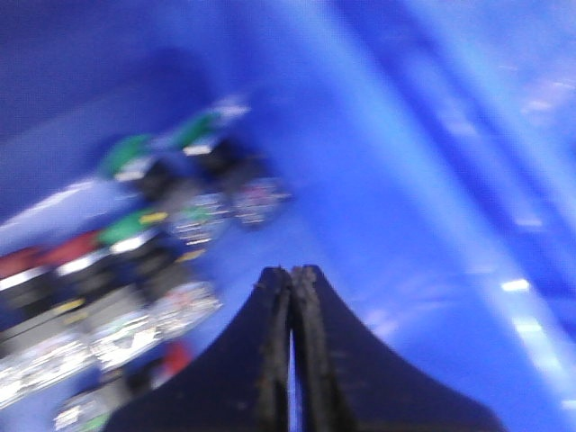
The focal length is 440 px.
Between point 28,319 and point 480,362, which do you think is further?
point 28,319

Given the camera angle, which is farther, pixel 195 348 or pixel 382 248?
pixel 195 348

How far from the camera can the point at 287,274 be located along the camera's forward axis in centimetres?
11.3

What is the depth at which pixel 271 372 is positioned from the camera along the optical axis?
71 millimetres

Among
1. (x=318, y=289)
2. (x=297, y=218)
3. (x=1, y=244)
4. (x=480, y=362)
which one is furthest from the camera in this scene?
(x=297, y=218)

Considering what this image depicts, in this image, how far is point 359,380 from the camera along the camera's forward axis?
2.58 inches

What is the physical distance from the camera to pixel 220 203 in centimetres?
26.4

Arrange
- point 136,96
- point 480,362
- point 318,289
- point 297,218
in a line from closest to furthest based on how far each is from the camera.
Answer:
point 318,289
point 480,362
point 136,96
point 297,218

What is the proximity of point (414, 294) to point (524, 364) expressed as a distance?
0.059 metres

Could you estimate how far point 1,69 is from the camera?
0.689 ft

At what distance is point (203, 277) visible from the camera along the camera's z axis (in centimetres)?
29.8

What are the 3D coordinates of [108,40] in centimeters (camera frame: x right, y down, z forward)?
(-9.5, -8.3, 23.6)

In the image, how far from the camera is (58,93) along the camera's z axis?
25.3 centimetres

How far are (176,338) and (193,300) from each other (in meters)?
0.025

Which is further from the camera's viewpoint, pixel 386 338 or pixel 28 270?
pixel 386 338

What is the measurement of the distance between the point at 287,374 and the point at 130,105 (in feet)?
0.799

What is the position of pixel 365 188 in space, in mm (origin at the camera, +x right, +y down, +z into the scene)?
(36, -4, 205)

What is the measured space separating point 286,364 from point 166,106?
236 millimetres

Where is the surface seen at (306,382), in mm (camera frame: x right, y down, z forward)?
(3, 34, 81)

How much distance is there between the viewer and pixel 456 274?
0.587 feet

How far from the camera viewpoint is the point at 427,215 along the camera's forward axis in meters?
0.172

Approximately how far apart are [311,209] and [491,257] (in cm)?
13.0

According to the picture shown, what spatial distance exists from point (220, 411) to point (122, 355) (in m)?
0.212
